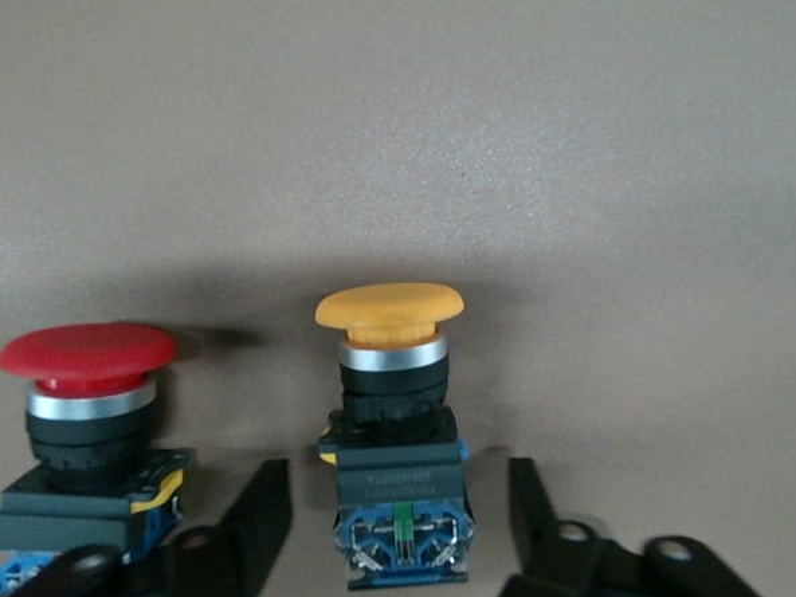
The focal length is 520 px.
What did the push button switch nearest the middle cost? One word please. Unknown
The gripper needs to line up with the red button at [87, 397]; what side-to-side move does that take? Probably 7.9 cm left.
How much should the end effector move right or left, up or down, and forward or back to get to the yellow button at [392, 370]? Roughly 0.0 cm left, 4.0 cm up and 1.6 cm back.
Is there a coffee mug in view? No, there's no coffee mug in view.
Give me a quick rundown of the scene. Two mushroom-head push button switches, one red and one yellow, are on a plain grey-beige surface. Black gripper fingers come in from the bottom on either side of the yellow one, and the red one is partly cut off at the left edge.
